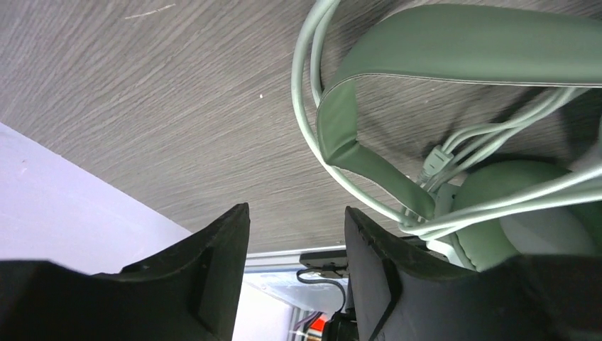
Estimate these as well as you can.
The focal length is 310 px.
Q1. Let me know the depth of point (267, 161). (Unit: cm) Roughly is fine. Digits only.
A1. 27

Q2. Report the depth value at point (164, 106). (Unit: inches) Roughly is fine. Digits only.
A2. 9

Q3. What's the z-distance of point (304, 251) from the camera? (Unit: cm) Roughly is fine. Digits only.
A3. 42

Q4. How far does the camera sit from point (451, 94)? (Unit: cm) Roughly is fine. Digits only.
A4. 18

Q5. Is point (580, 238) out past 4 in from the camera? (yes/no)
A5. yes

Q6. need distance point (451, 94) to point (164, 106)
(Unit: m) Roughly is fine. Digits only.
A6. 0.20

